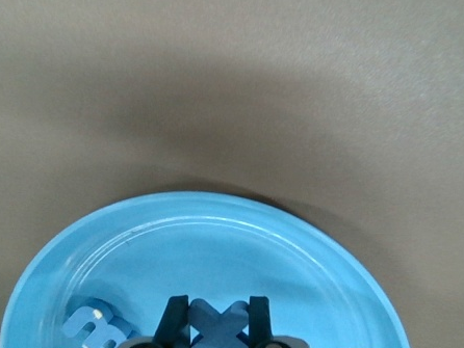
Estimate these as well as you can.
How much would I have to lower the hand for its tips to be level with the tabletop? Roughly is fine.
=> 0.04 meters
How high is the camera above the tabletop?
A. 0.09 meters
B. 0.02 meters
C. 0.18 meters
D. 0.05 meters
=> C. 0.18 meters
